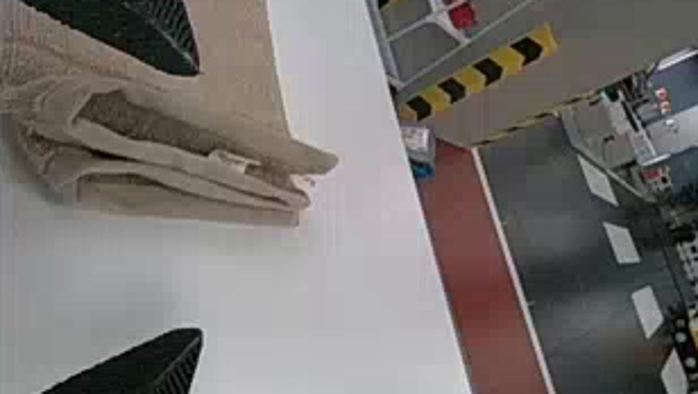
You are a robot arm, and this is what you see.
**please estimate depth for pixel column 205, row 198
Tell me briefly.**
Around 0.286 metres.

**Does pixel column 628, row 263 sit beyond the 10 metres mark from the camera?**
No.

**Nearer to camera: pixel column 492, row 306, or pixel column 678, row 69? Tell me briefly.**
It looks like pixel column 492, row 306 is nearer.

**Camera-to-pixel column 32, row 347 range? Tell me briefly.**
It's roughly 0.213 metres from the lens.

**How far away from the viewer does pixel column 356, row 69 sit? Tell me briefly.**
Around 0.513 metres.

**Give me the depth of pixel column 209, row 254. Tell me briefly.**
Somewhere near 0.296 metres.

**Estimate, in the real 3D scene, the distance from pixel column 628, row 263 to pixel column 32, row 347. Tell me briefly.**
Roughly 7.514 metres in a straight line.

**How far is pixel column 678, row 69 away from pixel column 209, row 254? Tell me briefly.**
Roughly 13.752 metres.

